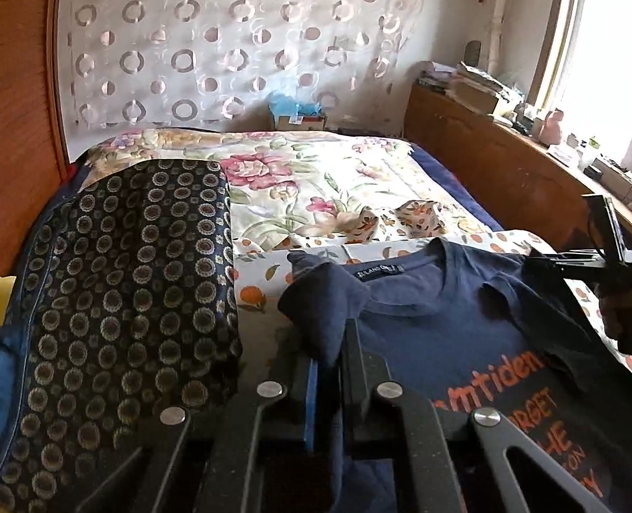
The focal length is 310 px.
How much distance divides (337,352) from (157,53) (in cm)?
196.0

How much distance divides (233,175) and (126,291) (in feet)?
2.777

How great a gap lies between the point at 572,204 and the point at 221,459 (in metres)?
1.609

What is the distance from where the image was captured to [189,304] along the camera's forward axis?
0.640ft

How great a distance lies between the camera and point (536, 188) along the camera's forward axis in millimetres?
1272

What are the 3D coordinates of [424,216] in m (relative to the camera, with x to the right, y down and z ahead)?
(0.317, -0.117, 0.882)

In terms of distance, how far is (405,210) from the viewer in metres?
0.936

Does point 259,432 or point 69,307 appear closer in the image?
point 259,432

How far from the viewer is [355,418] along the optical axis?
6.8 cm

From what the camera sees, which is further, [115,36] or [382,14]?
[382,14]

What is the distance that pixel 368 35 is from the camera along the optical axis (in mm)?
1631

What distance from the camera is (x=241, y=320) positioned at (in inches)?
10.21

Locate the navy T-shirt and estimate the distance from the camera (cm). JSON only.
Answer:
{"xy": [446, 333], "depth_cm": 27.7}

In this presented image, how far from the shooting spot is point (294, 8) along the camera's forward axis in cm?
142.3

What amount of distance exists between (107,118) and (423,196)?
182.0 centimetres

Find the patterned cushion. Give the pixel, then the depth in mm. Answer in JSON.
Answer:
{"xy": [124, 298], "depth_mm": 190}

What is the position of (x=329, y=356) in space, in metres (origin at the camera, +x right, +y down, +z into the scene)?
(0.004, 0.030, 0.093)

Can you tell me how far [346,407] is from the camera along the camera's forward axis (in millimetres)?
72

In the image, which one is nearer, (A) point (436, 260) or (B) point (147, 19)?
(A) point (436, 260)
